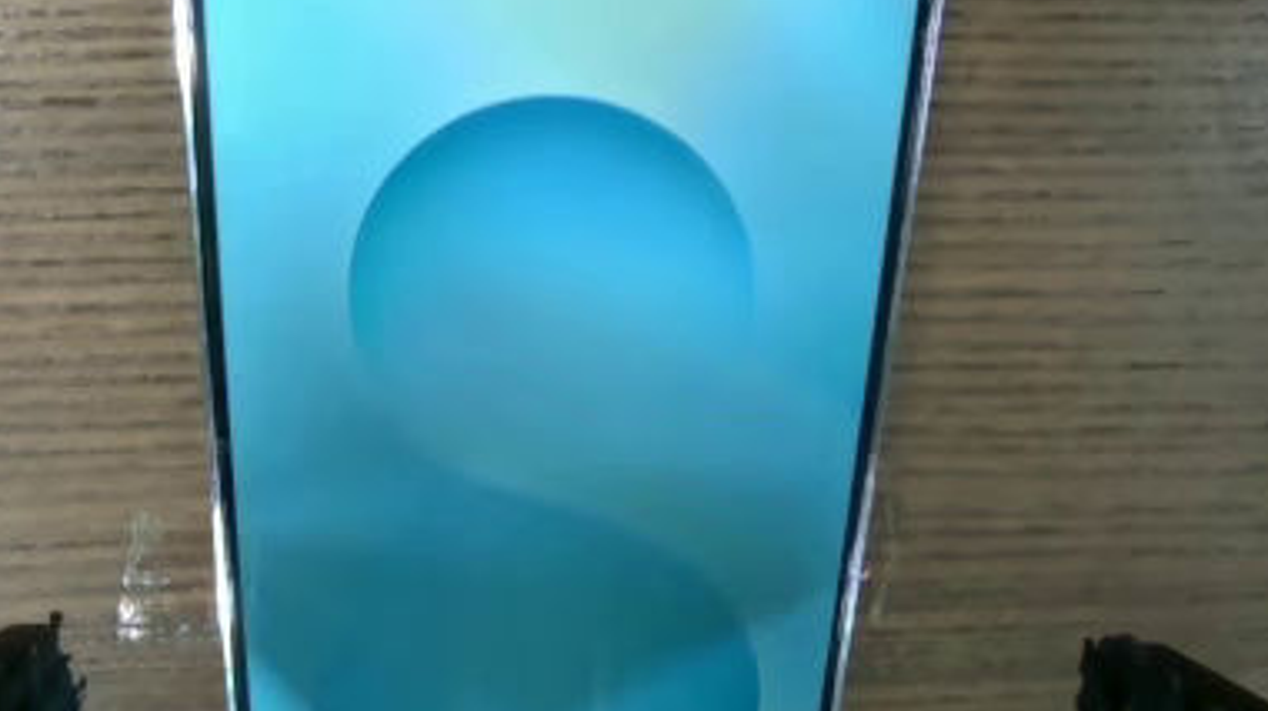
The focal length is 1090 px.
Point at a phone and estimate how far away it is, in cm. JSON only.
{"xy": [555, 21], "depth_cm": 10.4}
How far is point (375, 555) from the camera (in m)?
0.124
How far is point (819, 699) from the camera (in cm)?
13.7
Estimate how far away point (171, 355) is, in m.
0.118
